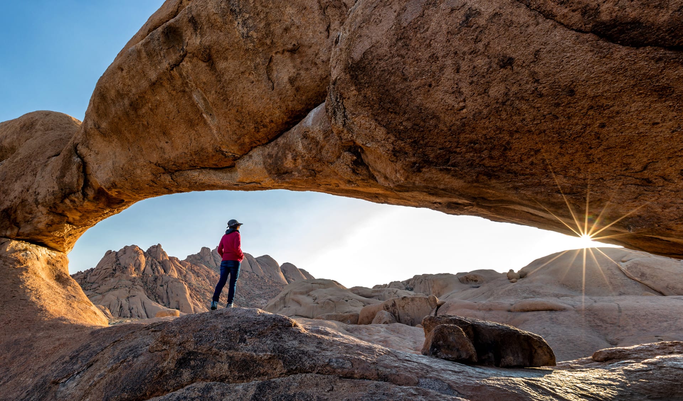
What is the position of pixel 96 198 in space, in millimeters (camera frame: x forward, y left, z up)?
(7430, 5533, 40)

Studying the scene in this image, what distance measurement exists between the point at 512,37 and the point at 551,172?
4.78 feet

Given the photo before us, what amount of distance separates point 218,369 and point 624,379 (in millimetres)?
3437

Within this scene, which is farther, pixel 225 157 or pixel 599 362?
pixel 225 157

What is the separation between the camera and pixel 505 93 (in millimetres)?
2955

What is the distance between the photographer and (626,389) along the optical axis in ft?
8.57

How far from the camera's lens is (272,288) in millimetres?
42781

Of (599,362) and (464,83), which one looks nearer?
(464,83)

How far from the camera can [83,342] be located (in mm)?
3814

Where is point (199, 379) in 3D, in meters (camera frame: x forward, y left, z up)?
(2.55, 1.10, -1.39)

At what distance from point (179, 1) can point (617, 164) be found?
6675 millimetres

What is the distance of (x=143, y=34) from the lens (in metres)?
6.11

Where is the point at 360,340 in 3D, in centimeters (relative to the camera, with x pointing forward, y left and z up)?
(335, -19, -143)

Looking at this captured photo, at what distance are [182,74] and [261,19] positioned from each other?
1.73 m

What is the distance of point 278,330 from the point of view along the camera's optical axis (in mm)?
3025

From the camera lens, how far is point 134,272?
99.3 ft

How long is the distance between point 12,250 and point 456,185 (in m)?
8.78

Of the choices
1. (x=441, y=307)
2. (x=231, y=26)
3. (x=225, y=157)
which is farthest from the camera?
(x=441, y=307)

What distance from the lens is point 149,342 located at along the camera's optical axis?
10.2 ft

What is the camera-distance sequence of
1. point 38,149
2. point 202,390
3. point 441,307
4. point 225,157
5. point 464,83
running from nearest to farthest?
point 202,390, point 464,83, point 225,157, point 38,149, point 441,307

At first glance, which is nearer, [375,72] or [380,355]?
[380,355]

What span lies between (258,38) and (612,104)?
14.8 ft

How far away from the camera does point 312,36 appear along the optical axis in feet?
15.9
